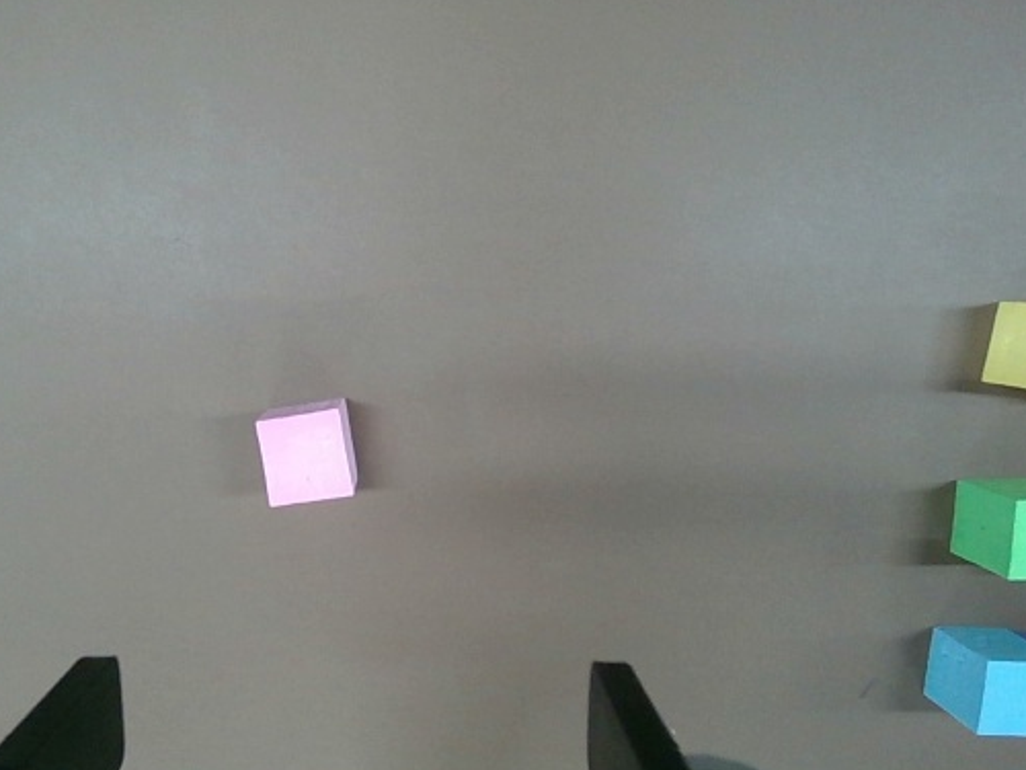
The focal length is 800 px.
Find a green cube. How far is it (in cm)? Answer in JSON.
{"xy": [1004, 526], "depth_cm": 56.6}
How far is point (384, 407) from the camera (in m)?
0.61
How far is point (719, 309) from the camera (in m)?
0.60
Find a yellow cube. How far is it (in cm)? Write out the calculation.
Position in the image: (1018, 345)
Opposite edges: (1016, 302), (1016, 389)
Size in pixels = 389 - 302 = 87 px
Actual size ≈ 6.4 cm
Depth = focal length · actual size / size in pixels = 800 · 6.4 / 87 = 58.9 cm
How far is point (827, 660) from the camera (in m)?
0.64
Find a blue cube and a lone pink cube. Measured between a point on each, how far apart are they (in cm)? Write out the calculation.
Blue cube: at (994, 678), depth ≈ 58.0 cm
Lone pink cube: at (306, 454), depth ≈ 55.2 cm
Gap in the image plane ≈ 52.9 cm
Depth gap = 58.0 - 55.2 = 2.8 cm
Distance = √(gap in the image plane² + depth gap²) = √(52.9² + 2.8²) = 53.0 cm
